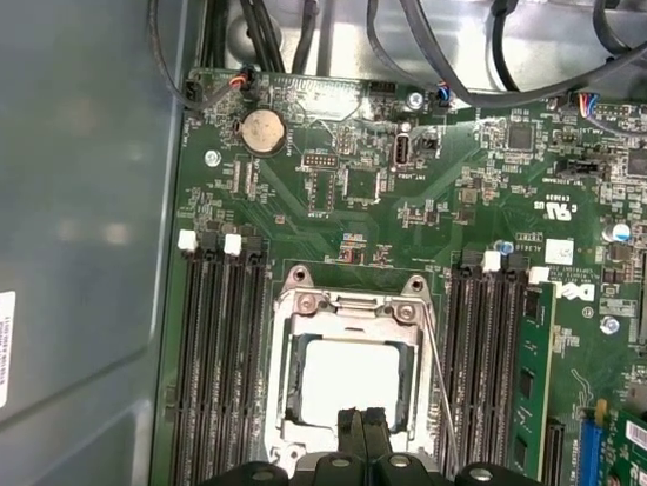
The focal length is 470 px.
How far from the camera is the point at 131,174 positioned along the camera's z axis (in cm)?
18.3

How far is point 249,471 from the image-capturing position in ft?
0.349

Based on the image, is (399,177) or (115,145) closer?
(115,145)

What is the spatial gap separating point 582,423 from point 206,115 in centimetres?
23.1

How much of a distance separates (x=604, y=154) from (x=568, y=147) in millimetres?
17

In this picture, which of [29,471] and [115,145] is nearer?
[29,471]

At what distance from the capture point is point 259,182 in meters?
0.224

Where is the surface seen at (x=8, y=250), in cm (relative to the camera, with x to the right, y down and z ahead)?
(-7.9, 0.2, 11.8)

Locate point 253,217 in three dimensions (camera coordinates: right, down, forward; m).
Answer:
(-0.033, -0.012, 0.223)

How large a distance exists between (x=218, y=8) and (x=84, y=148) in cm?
13.1

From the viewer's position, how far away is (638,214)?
217 mm

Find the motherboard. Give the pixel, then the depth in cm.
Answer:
[359,185], 22.2 cm

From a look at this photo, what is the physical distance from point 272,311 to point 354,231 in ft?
0.178

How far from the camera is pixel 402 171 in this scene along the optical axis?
0.726ft

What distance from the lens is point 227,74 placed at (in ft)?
0.736

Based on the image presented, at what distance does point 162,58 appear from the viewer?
202mm

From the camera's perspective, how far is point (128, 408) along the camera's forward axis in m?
0.200
